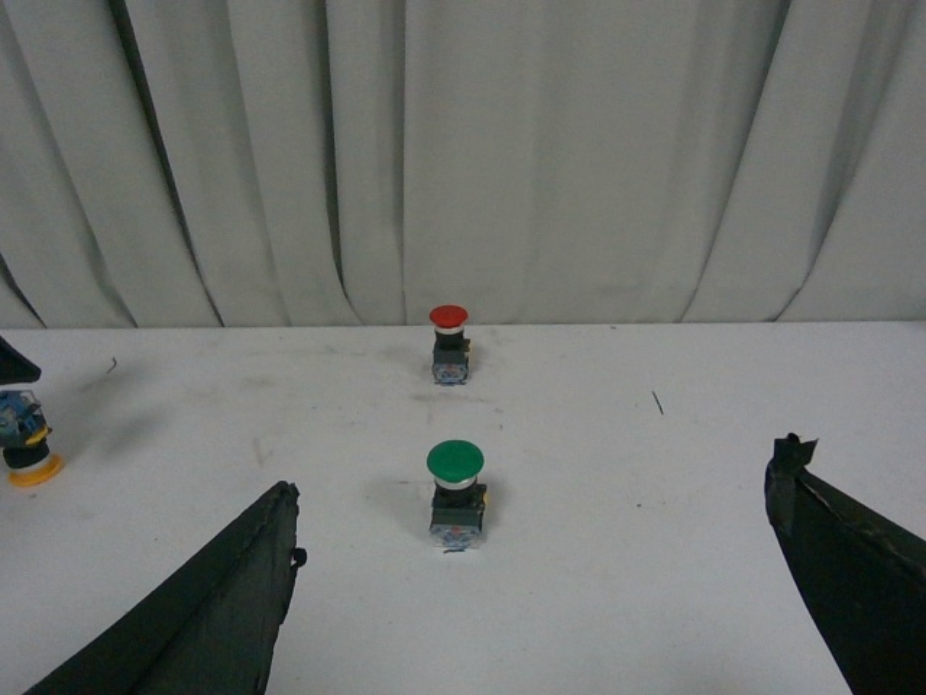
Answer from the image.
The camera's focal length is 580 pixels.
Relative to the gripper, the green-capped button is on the left.
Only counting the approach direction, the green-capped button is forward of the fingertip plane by 22 centimeters.
